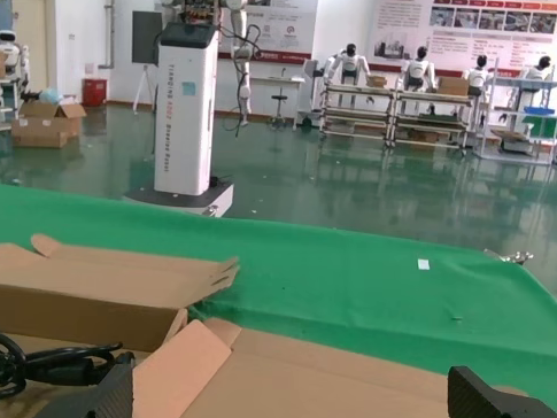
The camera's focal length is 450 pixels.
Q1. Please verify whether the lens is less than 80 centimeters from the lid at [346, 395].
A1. yes

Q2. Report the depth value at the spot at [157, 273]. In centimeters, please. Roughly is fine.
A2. 60 centimeters

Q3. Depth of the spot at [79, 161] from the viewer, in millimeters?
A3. 4201 millimeters

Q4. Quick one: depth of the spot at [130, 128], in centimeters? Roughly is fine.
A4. 578 centimeters

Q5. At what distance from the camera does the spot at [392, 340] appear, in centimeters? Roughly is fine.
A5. 51 centimeters

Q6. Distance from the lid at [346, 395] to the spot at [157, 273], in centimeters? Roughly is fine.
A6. 30 centimeters

